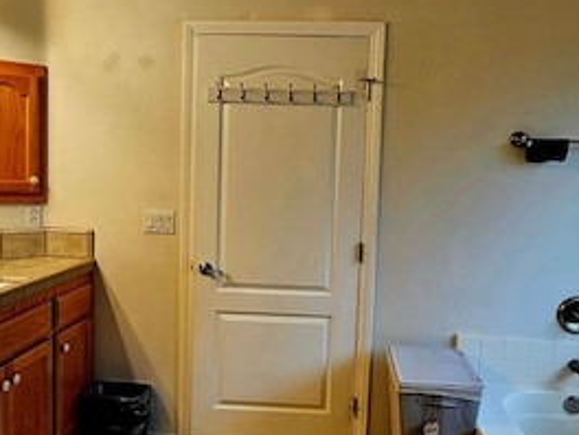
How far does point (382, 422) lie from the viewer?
10.0 feet

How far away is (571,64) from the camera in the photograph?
287 centimetres

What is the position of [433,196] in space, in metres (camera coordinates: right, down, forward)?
(0.65, -0.09, 2.95)

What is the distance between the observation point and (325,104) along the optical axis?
2.94 m

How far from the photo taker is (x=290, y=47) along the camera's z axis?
293 cm

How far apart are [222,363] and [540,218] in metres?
1.62

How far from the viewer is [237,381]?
10.2 ft

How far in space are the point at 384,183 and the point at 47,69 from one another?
1661 millimetres

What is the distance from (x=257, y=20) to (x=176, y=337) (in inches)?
60.2

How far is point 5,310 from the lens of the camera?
2305 mm

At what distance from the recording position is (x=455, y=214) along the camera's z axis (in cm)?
296

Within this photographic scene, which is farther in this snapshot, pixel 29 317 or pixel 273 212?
pixel 273 212

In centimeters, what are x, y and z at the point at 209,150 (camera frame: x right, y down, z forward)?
(-37, -31, 300)

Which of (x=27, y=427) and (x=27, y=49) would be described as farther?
(x=27, y=49)

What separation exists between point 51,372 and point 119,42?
1.51 m

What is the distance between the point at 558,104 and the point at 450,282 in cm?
92

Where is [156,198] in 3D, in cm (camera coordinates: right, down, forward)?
(-63, -9, 306)

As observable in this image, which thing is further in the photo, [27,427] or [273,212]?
[273,212]

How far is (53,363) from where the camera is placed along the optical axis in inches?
106

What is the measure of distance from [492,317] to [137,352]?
5.56 ft

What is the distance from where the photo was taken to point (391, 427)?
2.98m
